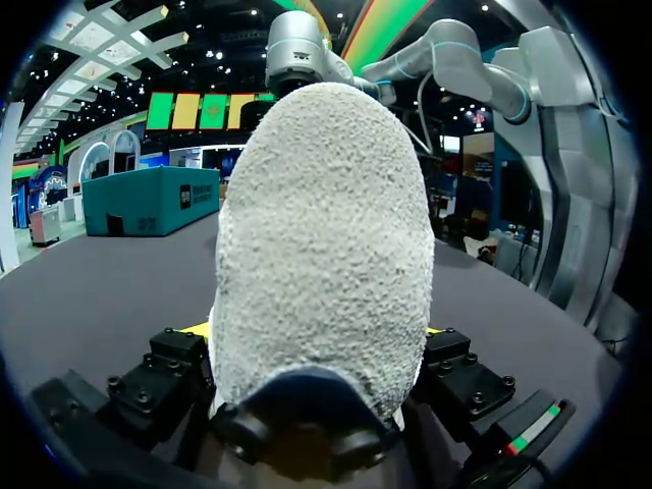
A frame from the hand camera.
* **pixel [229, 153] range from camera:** 4.58 m
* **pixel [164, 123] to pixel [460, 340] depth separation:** 3.59 m
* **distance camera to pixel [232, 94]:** 4.14 m
